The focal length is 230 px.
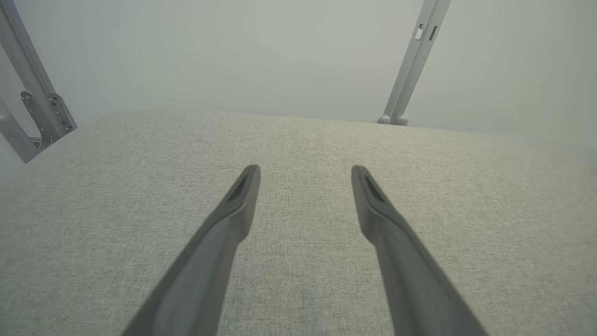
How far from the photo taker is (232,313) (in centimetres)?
14.7

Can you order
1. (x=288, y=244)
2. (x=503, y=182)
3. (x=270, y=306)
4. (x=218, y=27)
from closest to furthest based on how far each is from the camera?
(x=270, y=306) < (x=288, y=244) < (x=503, y=182) < (x=218, y=27)

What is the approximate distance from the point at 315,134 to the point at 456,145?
22.6 cm

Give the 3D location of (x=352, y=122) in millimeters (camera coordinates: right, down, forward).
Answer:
(94, -66, 396)

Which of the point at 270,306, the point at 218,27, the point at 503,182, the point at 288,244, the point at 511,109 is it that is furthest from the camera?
the point at 511,109

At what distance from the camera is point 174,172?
0.240 metres

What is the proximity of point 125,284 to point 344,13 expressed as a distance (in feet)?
2.064

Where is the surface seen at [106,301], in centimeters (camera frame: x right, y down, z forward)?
(-12.8, 9.4, 14.4)

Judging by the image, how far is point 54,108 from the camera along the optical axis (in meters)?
0.618

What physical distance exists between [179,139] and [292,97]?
1.396 ft

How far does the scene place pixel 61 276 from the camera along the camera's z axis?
152mm

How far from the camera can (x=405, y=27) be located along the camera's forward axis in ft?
1.848

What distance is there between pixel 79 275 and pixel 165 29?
57.5 centimetres

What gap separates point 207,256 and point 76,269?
171 mm

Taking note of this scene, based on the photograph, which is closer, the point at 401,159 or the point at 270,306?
the point at 270,306

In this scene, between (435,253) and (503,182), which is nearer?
(435,253)

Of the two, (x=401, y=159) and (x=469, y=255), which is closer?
(x=469, y=255)

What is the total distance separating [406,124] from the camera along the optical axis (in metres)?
0.747

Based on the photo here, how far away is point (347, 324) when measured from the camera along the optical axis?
0.488 ft

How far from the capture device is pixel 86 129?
1.020 ft

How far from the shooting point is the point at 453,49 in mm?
605

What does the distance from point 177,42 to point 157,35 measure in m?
0.046

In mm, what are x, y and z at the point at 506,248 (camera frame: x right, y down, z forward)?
(195, 82, 205)
